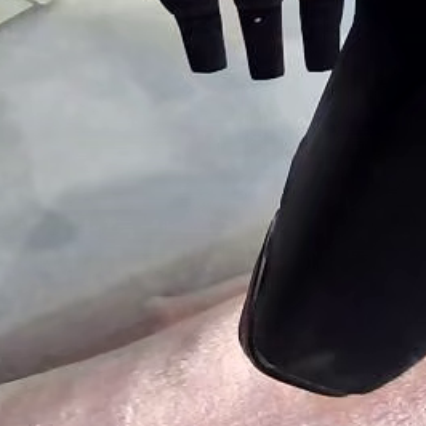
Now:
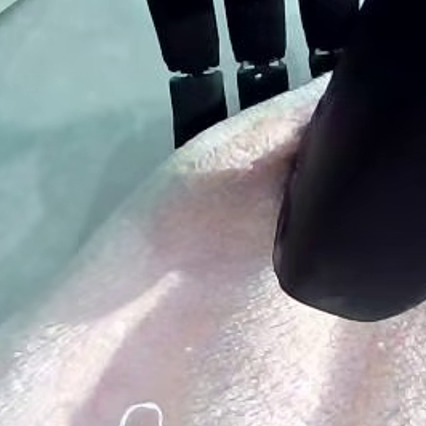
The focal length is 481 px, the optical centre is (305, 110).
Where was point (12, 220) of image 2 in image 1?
out of view
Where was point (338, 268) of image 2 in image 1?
on the gripper
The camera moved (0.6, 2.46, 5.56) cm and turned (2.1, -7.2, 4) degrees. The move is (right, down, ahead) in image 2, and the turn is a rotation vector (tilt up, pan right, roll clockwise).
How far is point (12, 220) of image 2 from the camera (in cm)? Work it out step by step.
Same point in image 1: out of view, so can't triangulate
Estimated depth ≈ 23.9 cm
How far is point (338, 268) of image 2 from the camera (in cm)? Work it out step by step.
Same point in image 1: it moves with the camera, so can't triangulate
Estimated depth ≈ 7.8 cm
